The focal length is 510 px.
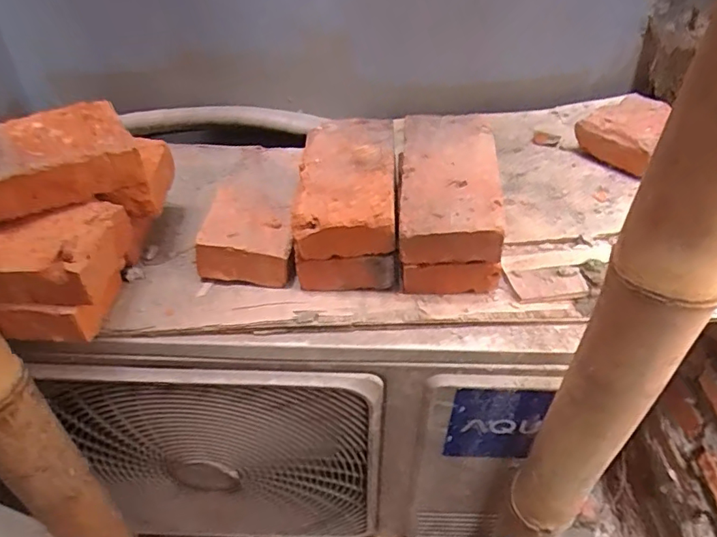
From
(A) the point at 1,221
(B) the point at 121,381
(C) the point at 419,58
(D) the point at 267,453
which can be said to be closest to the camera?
(A) the point at 1,221

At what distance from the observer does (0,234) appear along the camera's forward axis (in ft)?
1.483

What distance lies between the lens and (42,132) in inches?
18.73

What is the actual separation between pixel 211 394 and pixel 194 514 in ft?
1.234

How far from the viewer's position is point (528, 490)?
56.7 cm

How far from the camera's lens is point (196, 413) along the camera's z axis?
0.587 m

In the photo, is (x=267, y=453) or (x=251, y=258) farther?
(x=267, y=453)

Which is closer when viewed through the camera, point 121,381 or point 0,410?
point 0,410

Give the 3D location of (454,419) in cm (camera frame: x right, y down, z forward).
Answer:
(10.9, 17.0, 58.3)

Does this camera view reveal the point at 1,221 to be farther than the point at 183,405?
No

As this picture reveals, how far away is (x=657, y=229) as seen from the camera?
0.310 meters

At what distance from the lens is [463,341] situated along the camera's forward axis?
1.708 ft

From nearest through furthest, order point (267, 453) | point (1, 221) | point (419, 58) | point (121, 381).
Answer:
point (1, 221), point (121, 381), point (267, 453), point (419, 58)

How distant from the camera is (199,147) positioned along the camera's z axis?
2.367 feet

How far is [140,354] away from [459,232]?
344 millimetres

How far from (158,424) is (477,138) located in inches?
19.17

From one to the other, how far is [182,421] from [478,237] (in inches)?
15.64

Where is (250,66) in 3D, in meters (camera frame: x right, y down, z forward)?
(-0.168, -0.313, 0.784)

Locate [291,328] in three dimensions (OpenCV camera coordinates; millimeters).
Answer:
(-67, 60, 516)

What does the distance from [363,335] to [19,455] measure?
0.354 metres

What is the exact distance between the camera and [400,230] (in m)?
0.479

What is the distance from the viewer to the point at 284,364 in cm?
53.1

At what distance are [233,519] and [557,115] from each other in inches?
31.44
